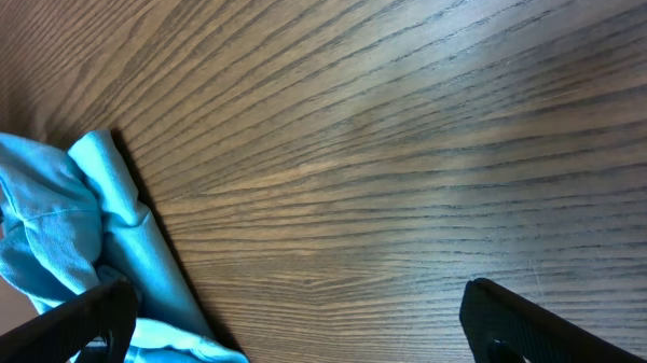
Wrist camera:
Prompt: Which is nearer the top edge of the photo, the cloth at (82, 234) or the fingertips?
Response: The cloth at (82, 234) is closer to the top edge than the fingertips.

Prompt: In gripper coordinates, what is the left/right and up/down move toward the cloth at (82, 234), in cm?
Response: Shift 15.5 centimetres left and 7.5 centimetres down.

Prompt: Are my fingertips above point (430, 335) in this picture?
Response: Yes.

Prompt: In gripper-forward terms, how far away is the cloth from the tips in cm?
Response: Close to 13.2 centimetres.

